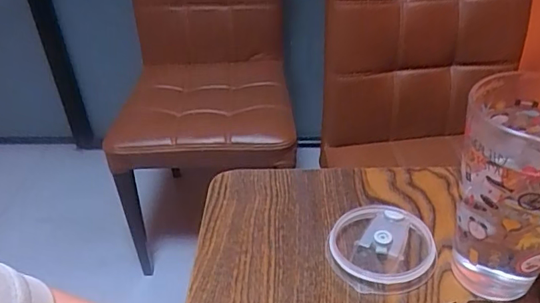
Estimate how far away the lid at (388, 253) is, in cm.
39.0
